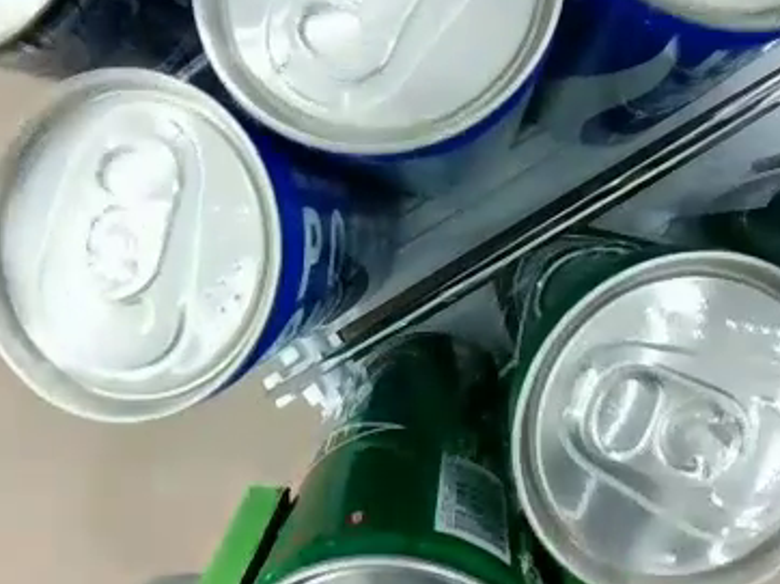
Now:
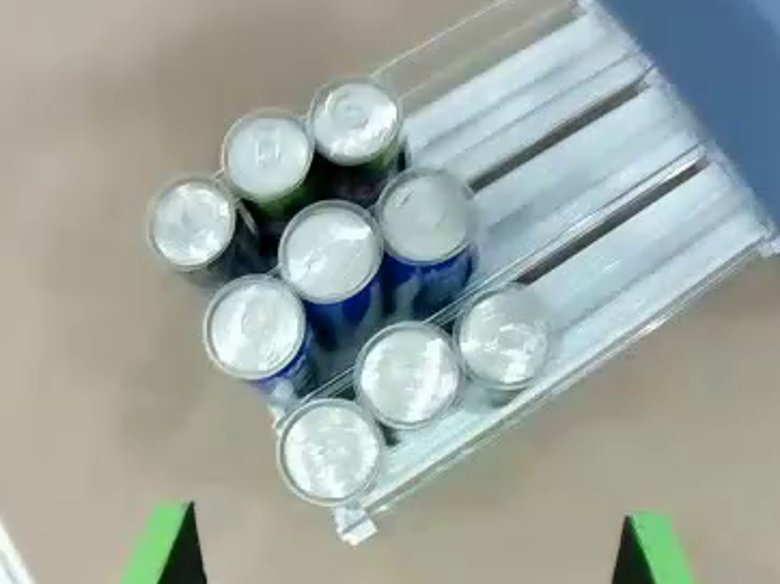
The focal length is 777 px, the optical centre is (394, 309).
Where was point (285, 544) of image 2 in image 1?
hidden
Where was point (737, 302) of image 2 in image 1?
out of view
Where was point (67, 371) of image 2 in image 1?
out of view
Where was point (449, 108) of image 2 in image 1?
out of view
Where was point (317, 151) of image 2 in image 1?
out of view
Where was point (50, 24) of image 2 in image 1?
out of view
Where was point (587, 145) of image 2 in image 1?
out of view
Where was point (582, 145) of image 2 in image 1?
out of view
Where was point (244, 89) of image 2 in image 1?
out of view
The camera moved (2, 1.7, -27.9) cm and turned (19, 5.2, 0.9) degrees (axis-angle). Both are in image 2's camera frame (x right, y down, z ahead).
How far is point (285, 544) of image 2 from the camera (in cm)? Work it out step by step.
Match in image 1: hidden, so can't triangulate
Depth by eye ≈ 49.6 cm
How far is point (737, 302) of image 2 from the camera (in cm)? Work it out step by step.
Match in image 1: out of view, so can't triangulate
Depth by eye ≈ 51.6 cm
